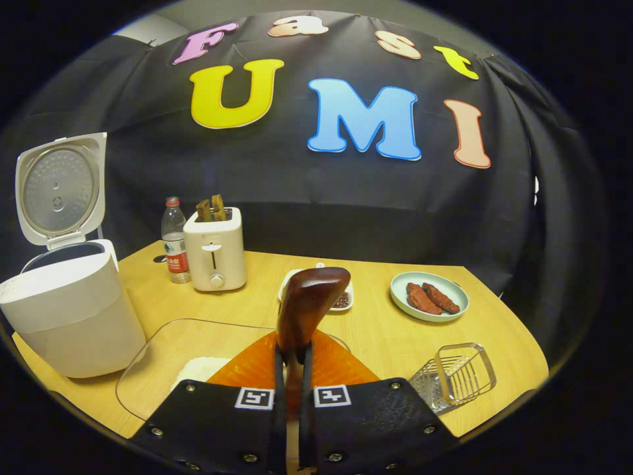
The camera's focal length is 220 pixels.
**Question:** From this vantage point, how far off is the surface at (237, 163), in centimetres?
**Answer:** ~55.7cm

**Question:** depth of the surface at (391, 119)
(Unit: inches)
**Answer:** ~20.2in

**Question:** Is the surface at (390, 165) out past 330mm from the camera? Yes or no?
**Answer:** yes

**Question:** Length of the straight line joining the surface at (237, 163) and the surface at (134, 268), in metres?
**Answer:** ~0.471m

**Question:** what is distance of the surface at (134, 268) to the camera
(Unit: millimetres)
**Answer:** ~435mm

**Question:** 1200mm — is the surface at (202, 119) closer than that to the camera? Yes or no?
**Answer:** yes

